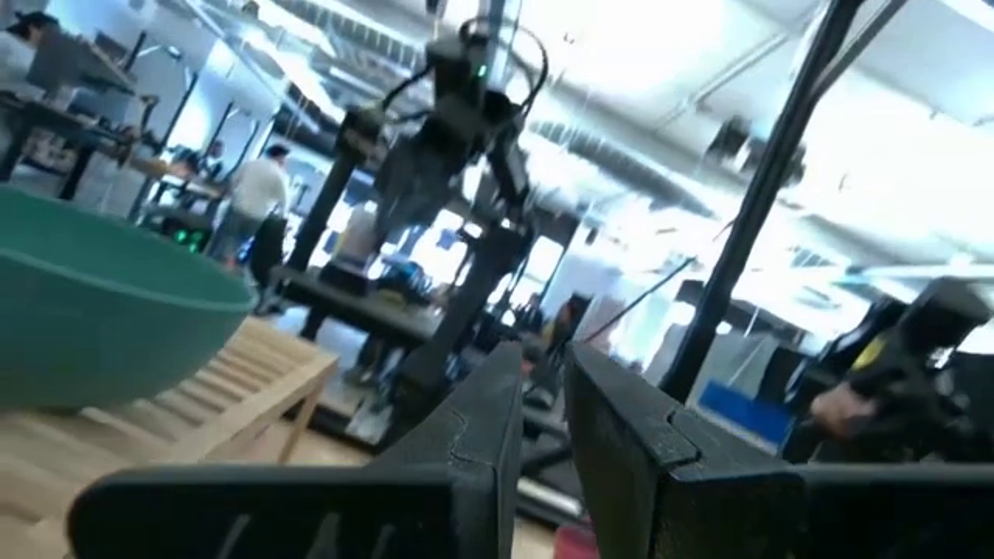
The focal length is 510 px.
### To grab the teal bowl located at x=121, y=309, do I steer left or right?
left

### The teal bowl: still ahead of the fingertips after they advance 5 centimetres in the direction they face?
yes

